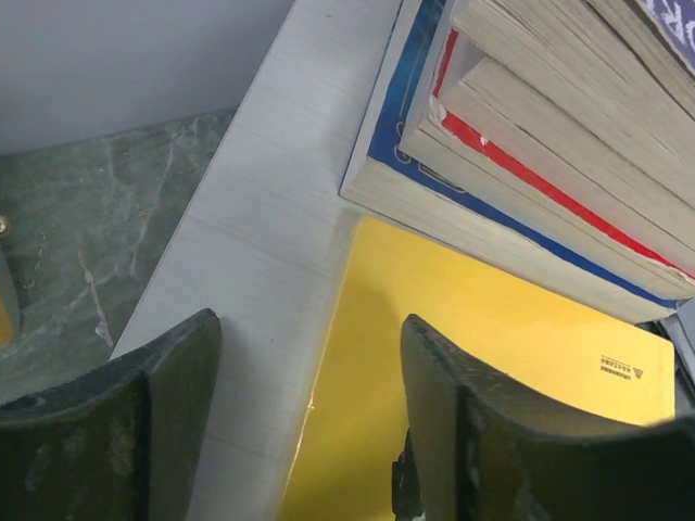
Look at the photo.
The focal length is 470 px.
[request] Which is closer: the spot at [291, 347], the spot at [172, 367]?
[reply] the spot at [172, 367]
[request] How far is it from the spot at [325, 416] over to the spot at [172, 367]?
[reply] about 6 centimetres
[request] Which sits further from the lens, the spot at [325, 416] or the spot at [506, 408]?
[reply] the spot at [325, 416]
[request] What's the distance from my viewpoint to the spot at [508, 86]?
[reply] about 13 centimetres
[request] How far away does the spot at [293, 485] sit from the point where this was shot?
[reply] about 13 centimetres
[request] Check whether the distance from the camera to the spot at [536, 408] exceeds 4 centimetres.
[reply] yes
